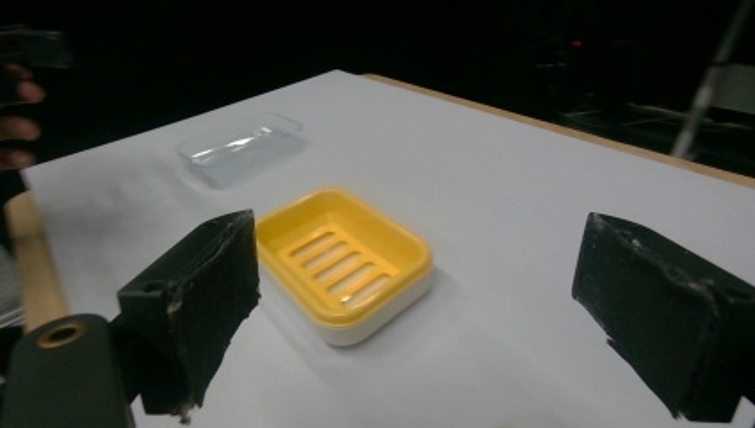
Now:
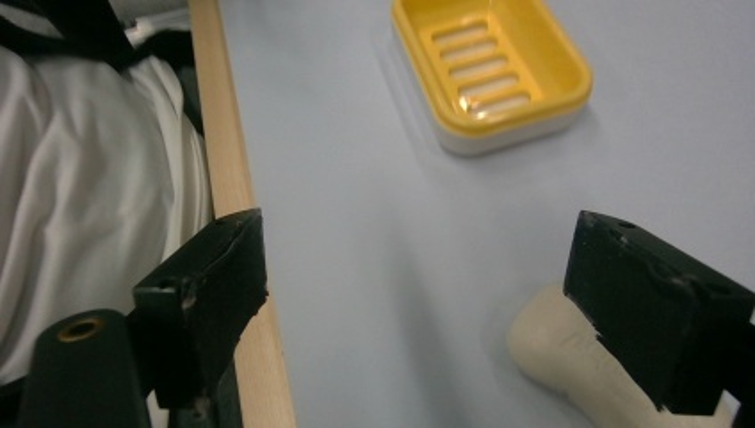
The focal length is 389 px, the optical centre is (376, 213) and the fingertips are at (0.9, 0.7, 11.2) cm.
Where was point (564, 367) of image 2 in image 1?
out of view
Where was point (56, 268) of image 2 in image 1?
out of view
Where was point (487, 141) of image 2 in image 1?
[369, 323]
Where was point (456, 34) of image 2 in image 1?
[310, 246]
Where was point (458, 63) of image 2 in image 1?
[319, 268]
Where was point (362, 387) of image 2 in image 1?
out of view
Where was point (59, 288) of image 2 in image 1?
out of view
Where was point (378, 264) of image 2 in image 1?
out of view
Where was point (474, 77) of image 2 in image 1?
[337, 275]
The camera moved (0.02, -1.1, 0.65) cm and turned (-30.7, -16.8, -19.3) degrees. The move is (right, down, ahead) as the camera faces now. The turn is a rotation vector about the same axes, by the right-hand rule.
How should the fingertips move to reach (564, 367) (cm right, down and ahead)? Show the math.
In image 1: out of view, so can't triangulate
Estimated depth ≈ 16.8 cm
Right of the camera = (x - centre x) × depth / focal length = (564 - 376) × 16.8 / 389 = 8.1 cm
Down from the camera = (y - centre y) × depth / focal length = (367 - 213) × 16.8 / 389 = 6.7 cm
From the fingertips = (right, down, depth) - fingertips = (8.1, 6.7, 16.8) - (0.9, 0.7, 11.2) = (7.2, 6.0, 5.6) cm
Between the fingers? no
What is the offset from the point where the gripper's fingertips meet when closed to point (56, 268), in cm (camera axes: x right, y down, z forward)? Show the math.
In image 1: out of view, so can't triangulate
Estimated depth ≈ 21.7 cm
Right of the camera ≈ -18.1 cm
Down from the camera ≈ 3.1 cm
From the fingertips = (right, down, depth) - fingertips = (-18.1, 3.1, 21.7) - (0.9, 0.7, 11.2) = (-19.0, 2.4, 10.5) cm
Between the fingers? no
